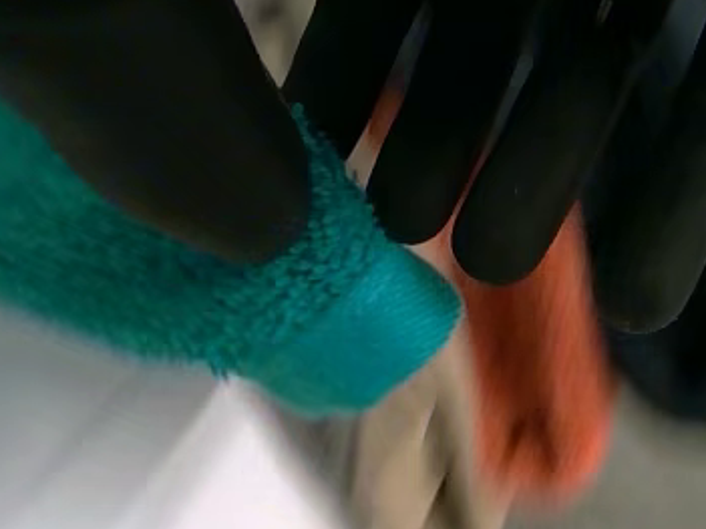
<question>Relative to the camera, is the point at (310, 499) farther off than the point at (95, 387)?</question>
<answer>Yes</answer>
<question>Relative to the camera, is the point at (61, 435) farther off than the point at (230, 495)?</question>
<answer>No</answer>
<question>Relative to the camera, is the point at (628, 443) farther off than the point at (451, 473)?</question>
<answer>Yes</answer>
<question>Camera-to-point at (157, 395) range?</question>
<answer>0.260 meters</answer>
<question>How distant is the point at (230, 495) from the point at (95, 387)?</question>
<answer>0.062 meters</answer>
